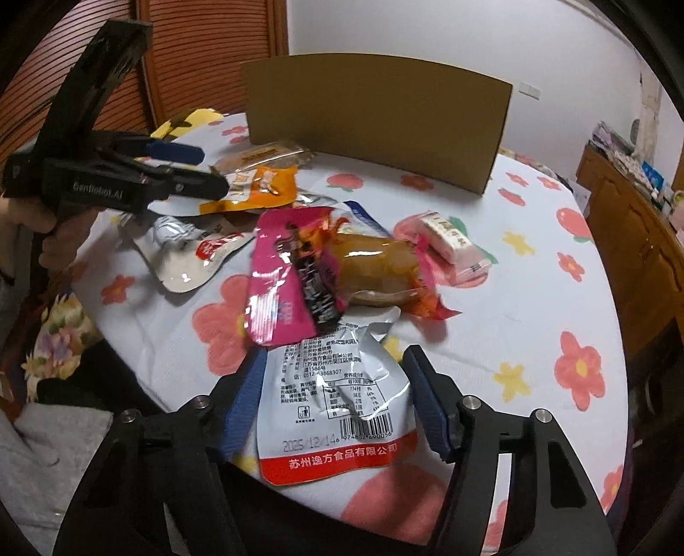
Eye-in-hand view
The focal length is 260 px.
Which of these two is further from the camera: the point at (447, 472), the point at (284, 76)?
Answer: the point at (284, 76)
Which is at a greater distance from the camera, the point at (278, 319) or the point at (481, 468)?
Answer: the point at (278, 319)
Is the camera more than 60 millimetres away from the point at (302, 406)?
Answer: yes
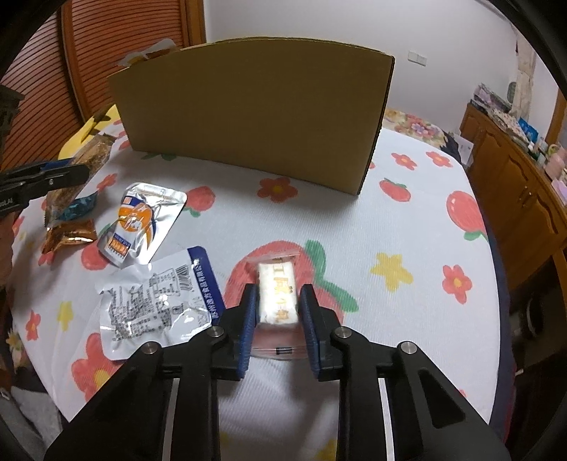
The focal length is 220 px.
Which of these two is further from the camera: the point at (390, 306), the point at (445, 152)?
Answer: the point at (445, 152)
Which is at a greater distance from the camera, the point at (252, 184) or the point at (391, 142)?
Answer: the point at (391, 142)
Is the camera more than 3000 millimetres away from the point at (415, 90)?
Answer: no
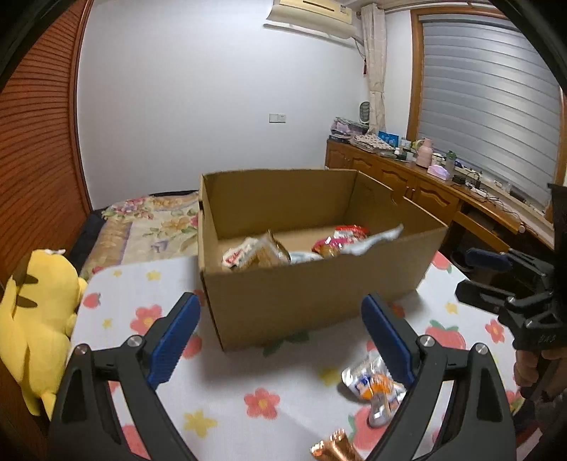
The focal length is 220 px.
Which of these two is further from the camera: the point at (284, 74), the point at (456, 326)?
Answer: the point at (284, 74)
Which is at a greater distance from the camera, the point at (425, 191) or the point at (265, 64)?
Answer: the point at (265, 64)
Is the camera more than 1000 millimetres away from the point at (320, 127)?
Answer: yes
